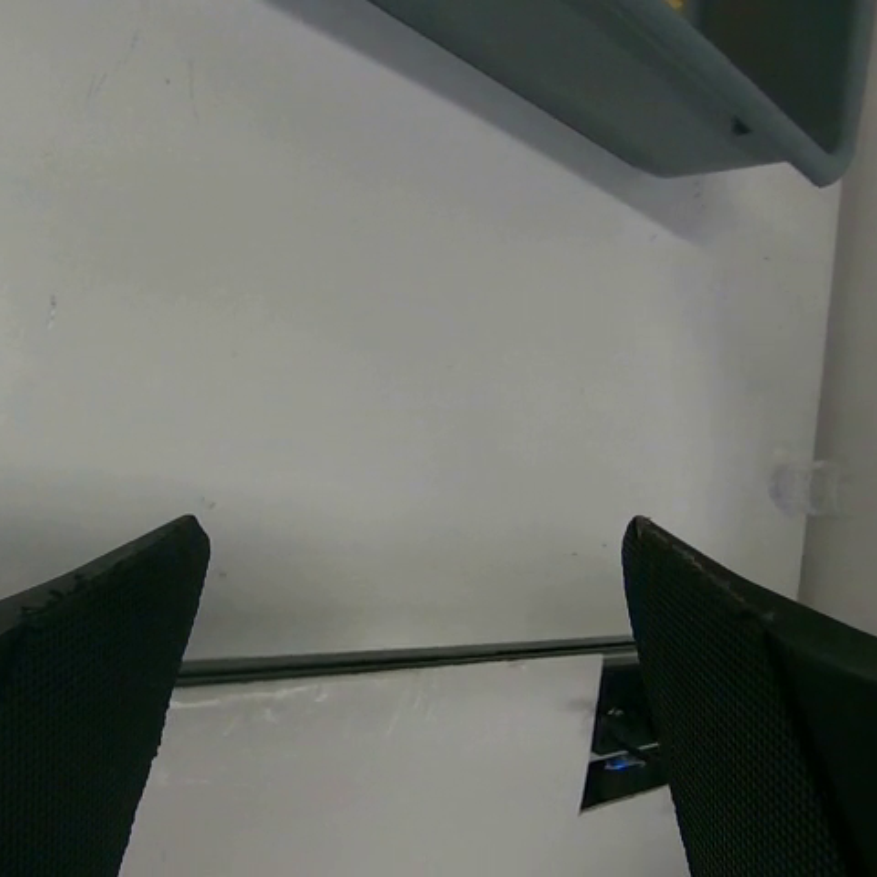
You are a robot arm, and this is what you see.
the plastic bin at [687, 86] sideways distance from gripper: right 15.0 centimeters
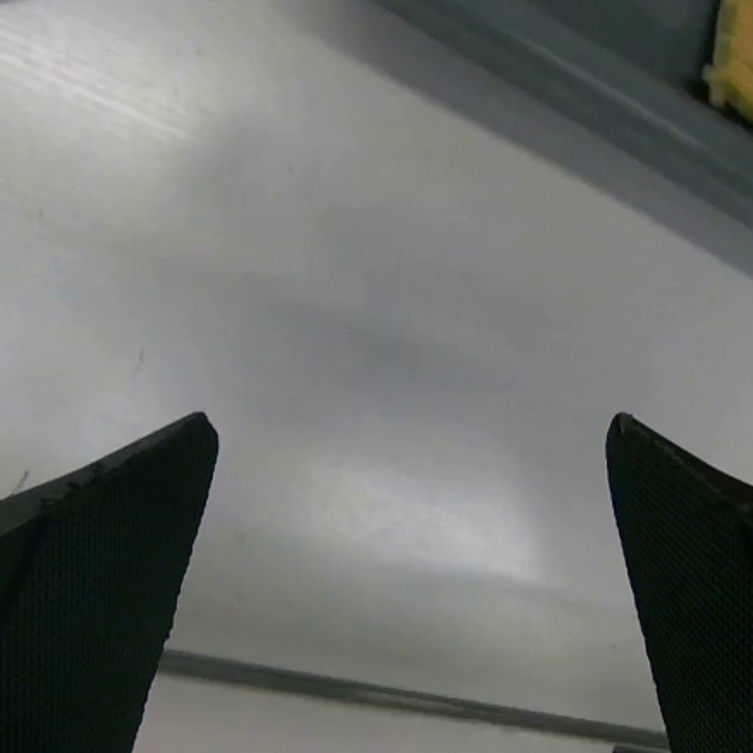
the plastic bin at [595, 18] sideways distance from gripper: right 9.4 centimeters
